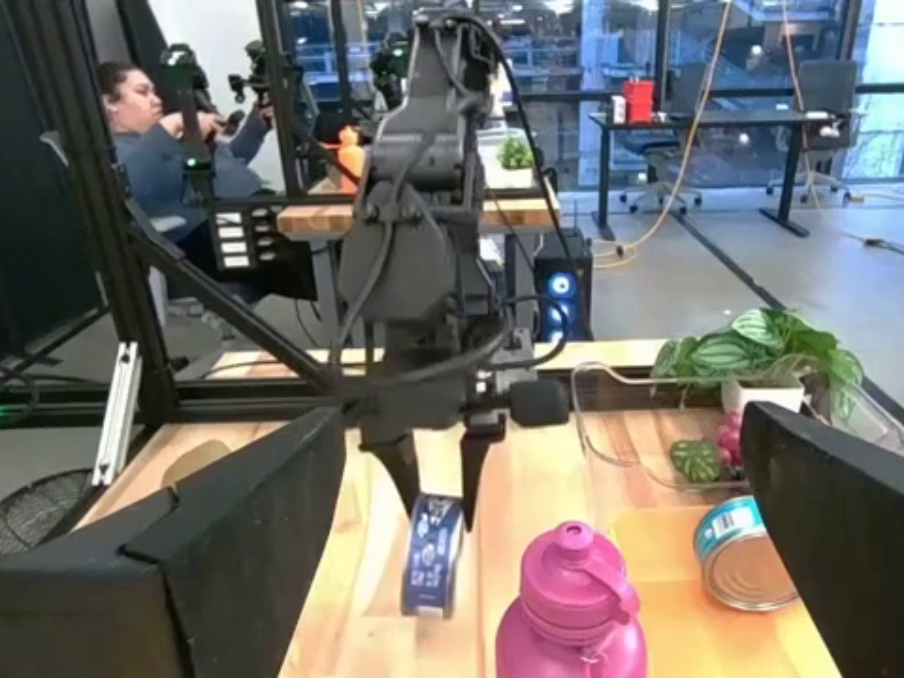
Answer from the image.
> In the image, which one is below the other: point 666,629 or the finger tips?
Point 666,629
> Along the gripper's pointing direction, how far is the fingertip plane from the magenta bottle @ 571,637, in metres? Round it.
0.10 metres
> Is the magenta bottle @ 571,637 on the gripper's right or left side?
Right
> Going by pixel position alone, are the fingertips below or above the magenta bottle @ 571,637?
Above
